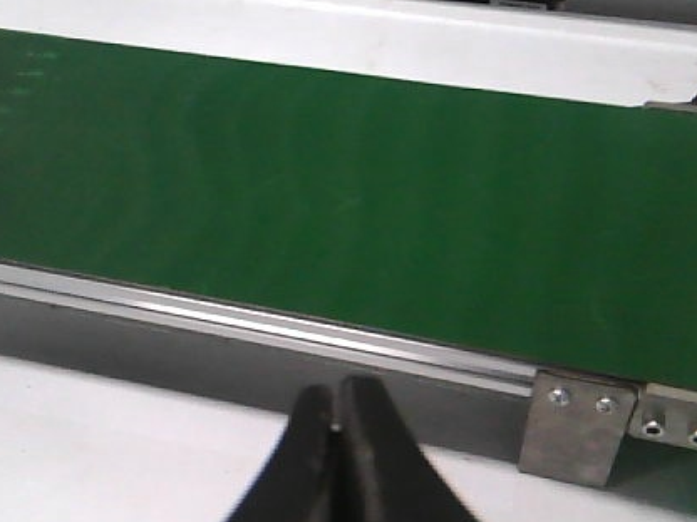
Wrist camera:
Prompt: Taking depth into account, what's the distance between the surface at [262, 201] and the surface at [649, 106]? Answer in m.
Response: Straight line: 0.179 m.

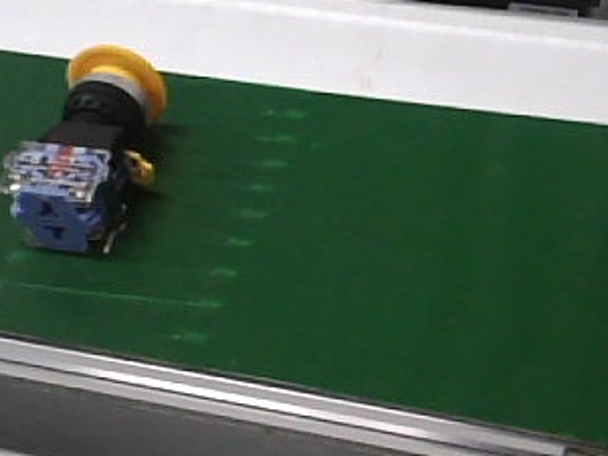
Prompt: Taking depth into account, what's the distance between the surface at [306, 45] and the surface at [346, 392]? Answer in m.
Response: Straight line: 0.290 m.

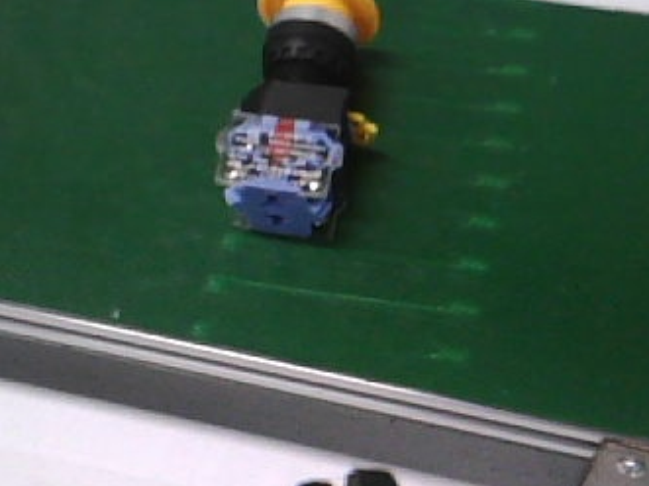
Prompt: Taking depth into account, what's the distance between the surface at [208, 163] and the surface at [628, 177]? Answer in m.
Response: Straight line: 0.128 m.

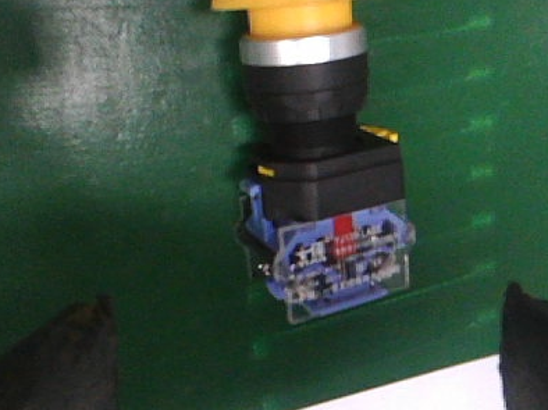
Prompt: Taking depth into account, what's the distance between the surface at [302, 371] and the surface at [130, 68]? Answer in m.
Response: Straight line: 0.097 m.

